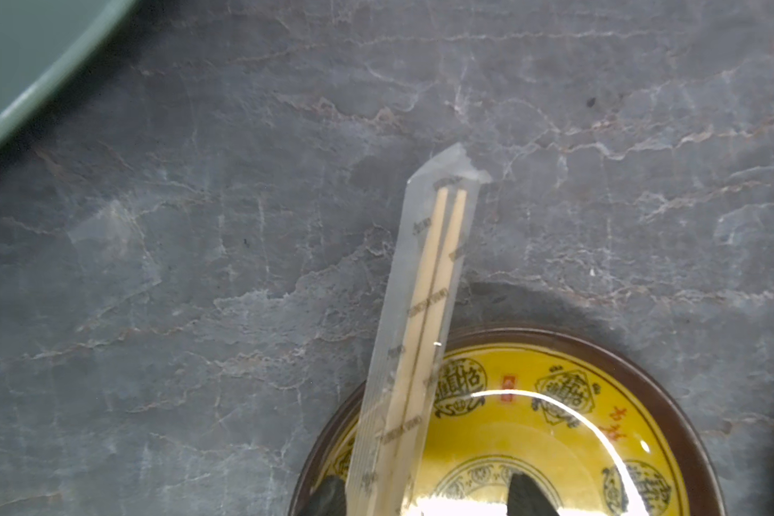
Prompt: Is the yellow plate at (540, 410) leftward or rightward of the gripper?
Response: right

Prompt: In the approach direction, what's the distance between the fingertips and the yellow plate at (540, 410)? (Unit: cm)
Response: about 3.7 centimetres

